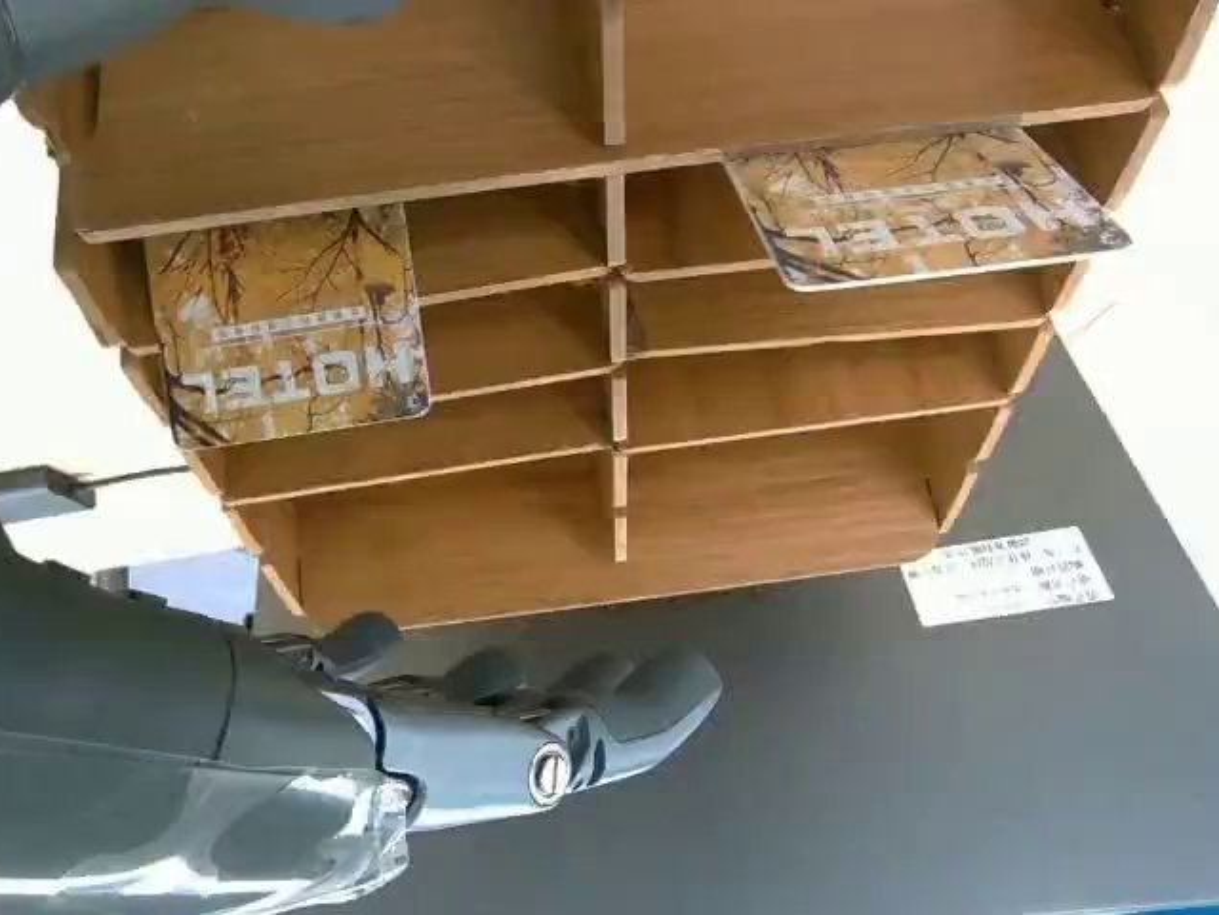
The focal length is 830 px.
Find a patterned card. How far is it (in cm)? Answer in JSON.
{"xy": [284, 296], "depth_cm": 16.5}
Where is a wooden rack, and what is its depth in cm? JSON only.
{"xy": [699, 429], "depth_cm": 20.8}
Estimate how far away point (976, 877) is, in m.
0.253
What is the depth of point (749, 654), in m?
0.300
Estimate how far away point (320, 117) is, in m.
0.158
